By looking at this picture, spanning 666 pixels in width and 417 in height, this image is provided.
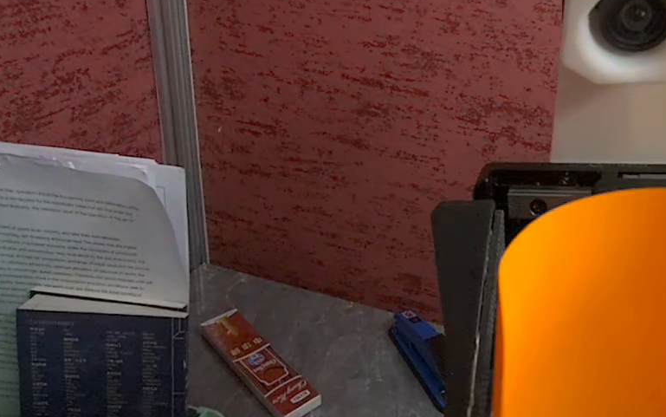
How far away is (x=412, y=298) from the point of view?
2.833ft

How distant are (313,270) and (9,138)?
0.398m

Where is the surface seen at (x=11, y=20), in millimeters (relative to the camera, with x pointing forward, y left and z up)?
(660, 296, 173)

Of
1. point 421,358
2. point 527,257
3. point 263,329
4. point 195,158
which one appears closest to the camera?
point 527,257

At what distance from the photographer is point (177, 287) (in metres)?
0.568

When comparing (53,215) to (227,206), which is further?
(227,206)

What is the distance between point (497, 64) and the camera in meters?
0.670

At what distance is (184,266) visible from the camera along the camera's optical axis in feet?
1.827

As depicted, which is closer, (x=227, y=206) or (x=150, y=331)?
(x=150, y=331)

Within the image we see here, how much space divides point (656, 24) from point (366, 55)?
63.0 cm

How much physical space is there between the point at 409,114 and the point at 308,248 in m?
0.261

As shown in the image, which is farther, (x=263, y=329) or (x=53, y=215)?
(x=263, y=329)

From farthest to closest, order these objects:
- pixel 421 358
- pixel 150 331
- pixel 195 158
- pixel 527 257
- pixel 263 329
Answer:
pixel 195 158, pixel 263 329, pixel 421 358, pixel 150 331, pixel 527 257

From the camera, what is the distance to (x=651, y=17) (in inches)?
4.90

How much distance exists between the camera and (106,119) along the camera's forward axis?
79.5 centimetres

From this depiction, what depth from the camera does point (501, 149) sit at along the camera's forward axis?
71.1cm

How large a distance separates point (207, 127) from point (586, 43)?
31.19 inches

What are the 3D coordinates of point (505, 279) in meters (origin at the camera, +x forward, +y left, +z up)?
(0.096, -0.029, -0.011)

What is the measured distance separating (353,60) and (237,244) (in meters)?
0.344

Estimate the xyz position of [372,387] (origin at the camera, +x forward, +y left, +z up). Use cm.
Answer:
(73.1, -5.5, -20.1)

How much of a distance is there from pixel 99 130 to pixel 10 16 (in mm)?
160

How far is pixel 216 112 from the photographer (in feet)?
2.861

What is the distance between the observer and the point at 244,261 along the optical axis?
96.5cm
